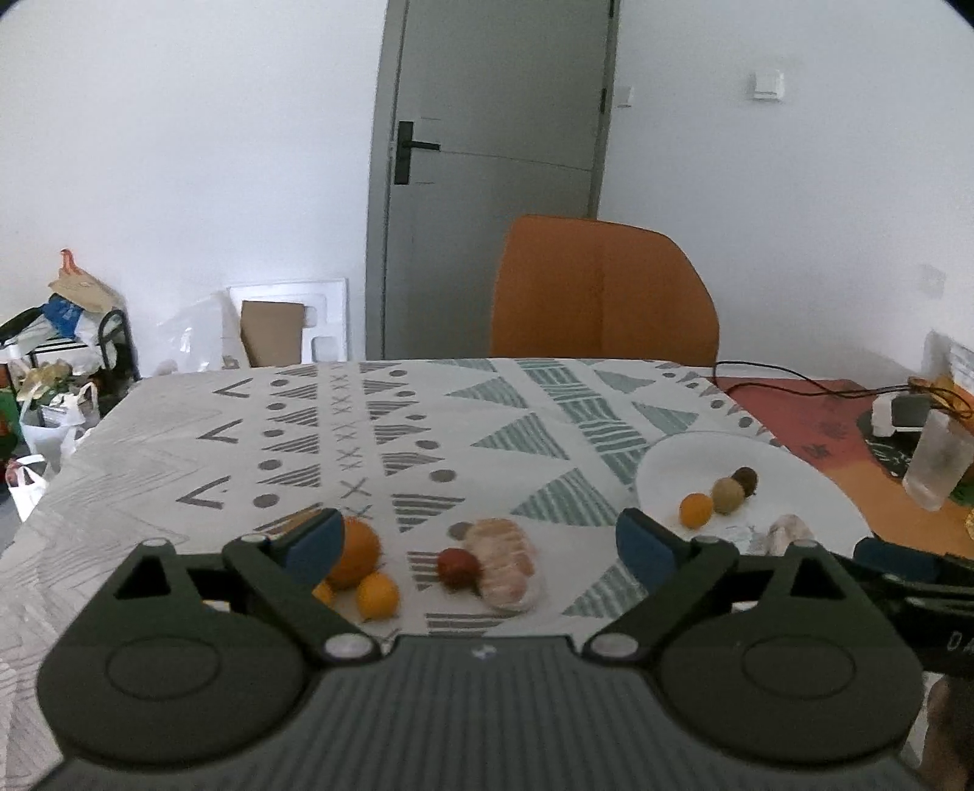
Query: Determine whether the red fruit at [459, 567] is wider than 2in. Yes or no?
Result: No.
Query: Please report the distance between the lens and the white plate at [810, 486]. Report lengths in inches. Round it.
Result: Close to 12in.
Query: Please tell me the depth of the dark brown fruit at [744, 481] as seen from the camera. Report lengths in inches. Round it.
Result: 12in from the camera.
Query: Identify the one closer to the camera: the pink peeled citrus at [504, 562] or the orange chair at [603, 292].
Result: The pink peeled citrus is closer.
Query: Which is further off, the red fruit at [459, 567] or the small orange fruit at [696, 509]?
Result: The small orange fruit is more distant.
